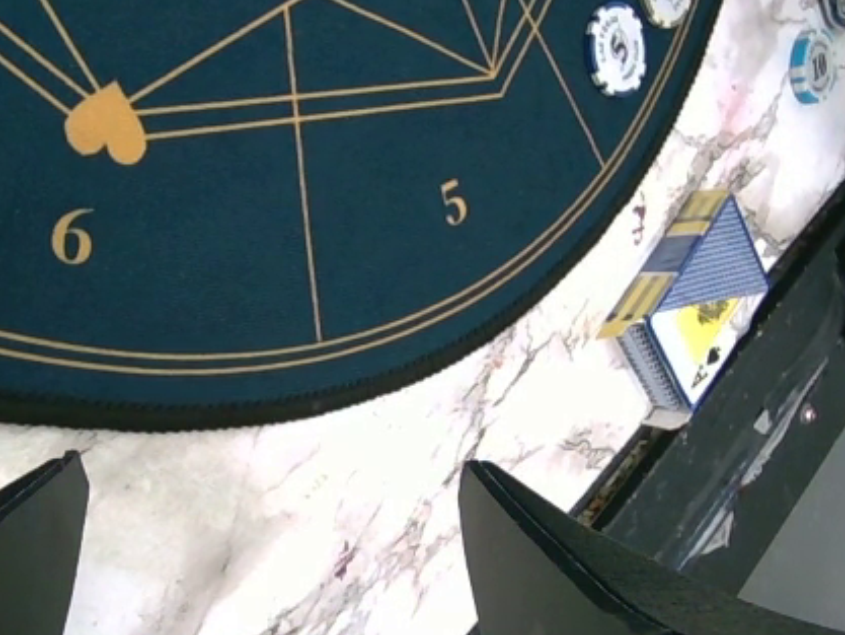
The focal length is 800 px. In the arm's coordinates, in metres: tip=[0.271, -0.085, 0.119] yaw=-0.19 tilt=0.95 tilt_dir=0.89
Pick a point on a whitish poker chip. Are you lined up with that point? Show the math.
Whitish poker chip: pixel (617, 43)
Where the gripper would land if it went straight down: (93, 421)
Offset right in the picture ≈ 0.232 m
Offset up in the picture ≈ 0.150 m
Picture right, in the arm's axes = (cos(yaw), sin(yaw)) = (cos(-0.19), sin(-0.19)) = (0.982, -0.189)
Picture up, in the arm's axes = (-sin(yaw), cos(yaw)) = (0.189, 0.982)
Move = offset right × picture right + offset up × picture up = 0.232 × (0.982, -0.189) + 0.150 × (0.189, 0.982) = (0.256, 0.103) m
Target = tip + move = (0.271, -0.085) + (0.256, 0.103) = (0.527, 0.018) m
Distance to move = √(0.256² + 0.103²) = 0.276 m
Lined up (within 0.02 m)? 0.276 ≥ 0.02, so no
